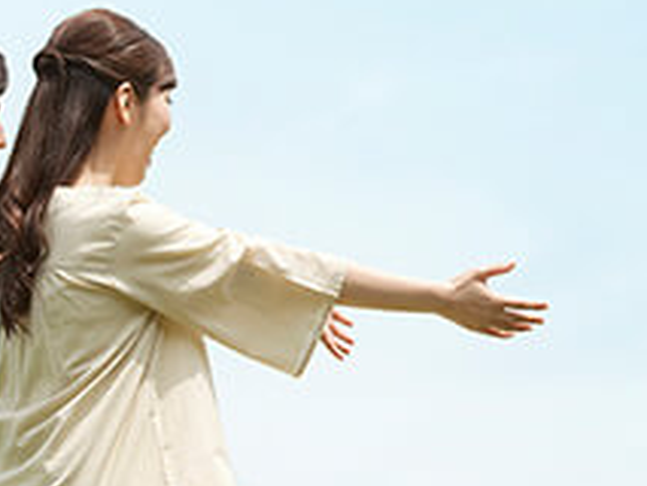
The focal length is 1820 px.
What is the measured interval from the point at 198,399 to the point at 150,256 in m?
0.62

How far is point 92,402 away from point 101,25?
146 centimetres

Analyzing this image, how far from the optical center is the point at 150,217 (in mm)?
6798

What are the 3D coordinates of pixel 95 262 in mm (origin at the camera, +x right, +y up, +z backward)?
(-842, -74, -6835)

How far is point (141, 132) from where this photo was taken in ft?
23.6

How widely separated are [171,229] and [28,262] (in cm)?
60

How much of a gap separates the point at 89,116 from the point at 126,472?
4.53 ft

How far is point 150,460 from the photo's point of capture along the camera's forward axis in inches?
272

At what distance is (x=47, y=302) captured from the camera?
695 cm

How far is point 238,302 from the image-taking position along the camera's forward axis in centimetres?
680

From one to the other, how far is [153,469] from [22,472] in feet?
1.72

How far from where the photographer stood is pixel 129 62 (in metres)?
7.08

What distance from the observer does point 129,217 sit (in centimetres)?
679

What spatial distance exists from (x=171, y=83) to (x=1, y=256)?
95 centimetres

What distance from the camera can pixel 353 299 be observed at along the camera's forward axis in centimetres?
677

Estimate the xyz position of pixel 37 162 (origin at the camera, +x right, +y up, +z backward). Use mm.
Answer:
(-1098, 311, -7132)

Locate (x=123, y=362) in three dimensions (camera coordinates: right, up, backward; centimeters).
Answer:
(-75, -45, -694)

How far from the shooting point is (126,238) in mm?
6784
